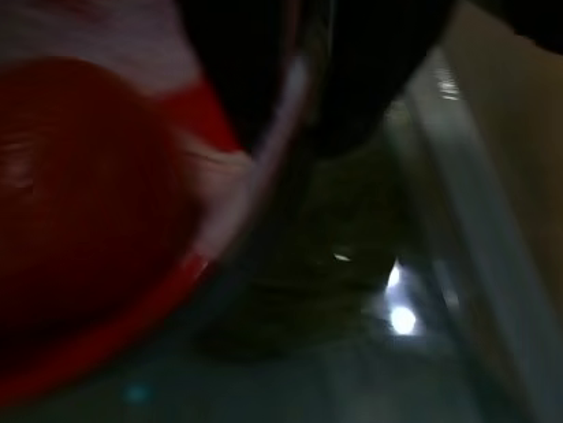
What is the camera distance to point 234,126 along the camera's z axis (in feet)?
0.263

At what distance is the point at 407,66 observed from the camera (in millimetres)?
72

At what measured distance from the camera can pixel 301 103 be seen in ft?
0.241

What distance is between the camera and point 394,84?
0.074m
